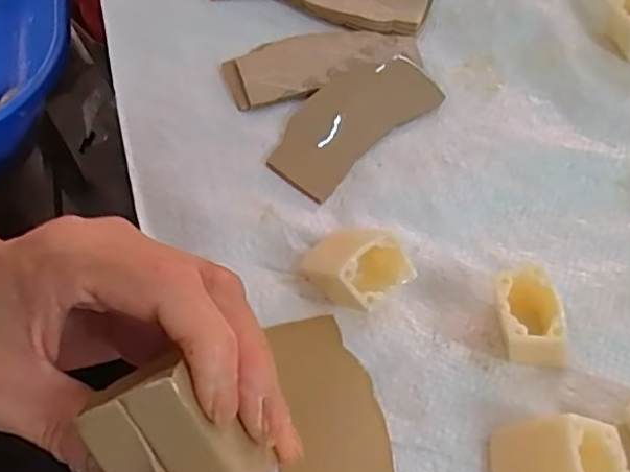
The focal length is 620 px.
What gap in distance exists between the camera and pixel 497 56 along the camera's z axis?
39.4cm

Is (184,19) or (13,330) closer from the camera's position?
(13,330)

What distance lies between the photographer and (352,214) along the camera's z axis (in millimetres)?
330

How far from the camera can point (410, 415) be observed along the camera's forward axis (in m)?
0.283

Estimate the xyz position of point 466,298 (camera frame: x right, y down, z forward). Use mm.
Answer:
(74, 30, 313)

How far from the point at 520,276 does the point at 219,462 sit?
0.532ft

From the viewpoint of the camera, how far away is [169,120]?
0.354 meters

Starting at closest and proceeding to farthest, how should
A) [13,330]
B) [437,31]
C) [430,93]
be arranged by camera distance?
1. [13,330]
2. [430,93]
3. [437,31]

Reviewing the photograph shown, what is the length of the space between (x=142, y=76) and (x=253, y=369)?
0.249m

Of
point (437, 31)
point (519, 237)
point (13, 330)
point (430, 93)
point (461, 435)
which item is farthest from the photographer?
point (437, 31)

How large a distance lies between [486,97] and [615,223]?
0.102 m

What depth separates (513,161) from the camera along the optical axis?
1.142 ft

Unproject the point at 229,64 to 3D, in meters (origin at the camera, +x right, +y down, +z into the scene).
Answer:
(-0.053, -0.106, 0.372)

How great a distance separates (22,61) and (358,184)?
1.793 ft

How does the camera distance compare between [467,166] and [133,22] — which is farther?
[133,22]

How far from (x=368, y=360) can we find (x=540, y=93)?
0.661 ft

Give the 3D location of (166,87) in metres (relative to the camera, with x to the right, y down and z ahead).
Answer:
(-0.091, -0.091, 0.368)

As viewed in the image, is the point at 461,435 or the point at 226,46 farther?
the point at 226,46

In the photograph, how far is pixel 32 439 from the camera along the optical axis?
186 mm

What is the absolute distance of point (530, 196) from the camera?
34.0 centimetres

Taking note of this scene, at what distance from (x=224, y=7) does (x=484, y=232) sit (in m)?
0.223

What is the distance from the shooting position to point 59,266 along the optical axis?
0.579 feet

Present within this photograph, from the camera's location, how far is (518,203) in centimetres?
33.9
